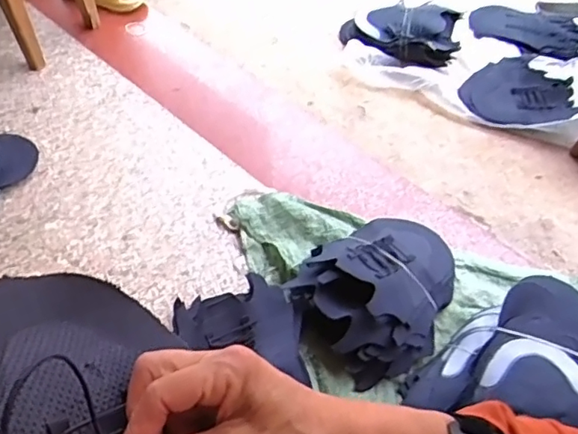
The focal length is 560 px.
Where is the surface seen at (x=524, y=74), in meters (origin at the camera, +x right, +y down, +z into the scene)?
(0.583, -0.352, 1.398)

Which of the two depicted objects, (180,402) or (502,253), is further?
(502,253)

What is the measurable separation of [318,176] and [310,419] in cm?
86.9

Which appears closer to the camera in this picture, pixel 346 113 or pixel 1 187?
pixel 1 187

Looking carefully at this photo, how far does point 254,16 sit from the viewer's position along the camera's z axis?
1470 millimetres

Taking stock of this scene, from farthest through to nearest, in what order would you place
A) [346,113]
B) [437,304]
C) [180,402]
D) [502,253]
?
1. [346,113]
2. [502,253]
3. [437,304]
4. [180,402]

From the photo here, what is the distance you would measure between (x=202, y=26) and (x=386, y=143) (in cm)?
59.4

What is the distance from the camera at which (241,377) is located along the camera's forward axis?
0.297 m

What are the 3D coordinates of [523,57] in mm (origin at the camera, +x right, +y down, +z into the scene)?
(627, -424, 1510)

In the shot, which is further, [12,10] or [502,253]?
[12,10]

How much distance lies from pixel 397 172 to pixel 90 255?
632mm

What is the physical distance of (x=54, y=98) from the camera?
1.261 metres

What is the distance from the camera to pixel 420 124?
4.391 ft

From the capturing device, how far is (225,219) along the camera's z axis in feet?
3.462

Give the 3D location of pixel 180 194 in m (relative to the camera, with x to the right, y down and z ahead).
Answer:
(-0.213, -0.043, 1.101)

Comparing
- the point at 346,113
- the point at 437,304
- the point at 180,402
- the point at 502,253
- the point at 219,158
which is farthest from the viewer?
the point at 346,113

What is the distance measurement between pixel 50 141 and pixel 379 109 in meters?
0.740

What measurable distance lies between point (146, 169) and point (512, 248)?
73.4 centimetres

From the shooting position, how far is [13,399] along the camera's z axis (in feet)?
0.933

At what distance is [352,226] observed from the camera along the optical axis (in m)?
1.037

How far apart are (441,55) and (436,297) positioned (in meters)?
0.707

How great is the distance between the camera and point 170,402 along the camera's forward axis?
0.958 feet

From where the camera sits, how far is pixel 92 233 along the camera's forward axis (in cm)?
104.0
